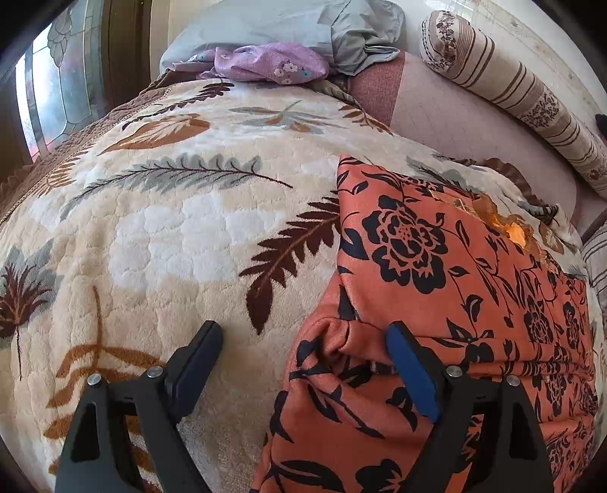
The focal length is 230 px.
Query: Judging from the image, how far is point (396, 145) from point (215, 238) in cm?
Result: About 32.0 centimeters, straight-line.
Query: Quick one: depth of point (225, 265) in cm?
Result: Its depth is about 13.8 centimeters.
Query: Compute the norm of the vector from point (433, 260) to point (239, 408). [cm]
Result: About 14.4 centimeters, straight-line.
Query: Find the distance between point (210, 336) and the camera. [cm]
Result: It's about 9.6 centimeters away.
